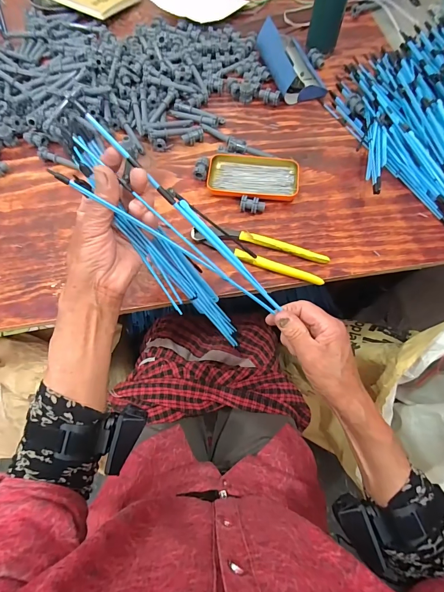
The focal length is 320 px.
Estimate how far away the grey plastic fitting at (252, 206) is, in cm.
50.4
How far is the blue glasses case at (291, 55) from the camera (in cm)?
61.5
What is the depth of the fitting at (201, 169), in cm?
53.3
